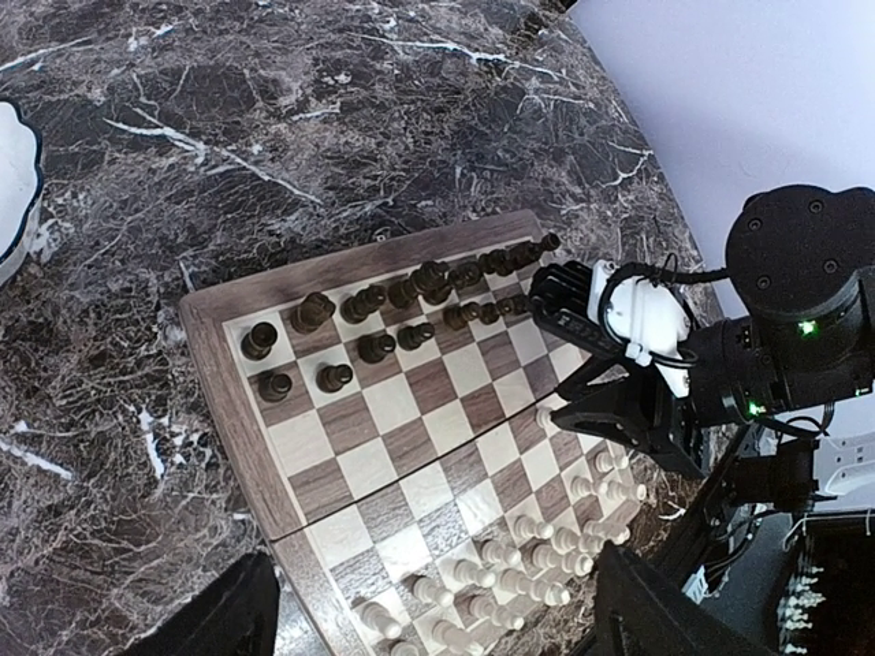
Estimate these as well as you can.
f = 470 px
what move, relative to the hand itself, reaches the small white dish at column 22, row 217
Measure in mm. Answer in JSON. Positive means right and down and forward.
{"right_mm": -212, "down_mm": -69, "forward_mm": 121}
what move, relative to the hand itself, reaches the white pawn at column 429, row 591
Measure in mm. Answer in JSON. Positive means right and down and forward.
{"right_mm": 0, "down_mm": 168, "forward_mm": 111}
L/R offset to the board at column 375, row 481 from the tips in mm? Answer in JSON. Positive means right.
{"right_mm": -33}
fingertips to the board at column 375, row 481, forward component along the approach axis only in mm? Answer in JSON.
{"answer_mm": 143}
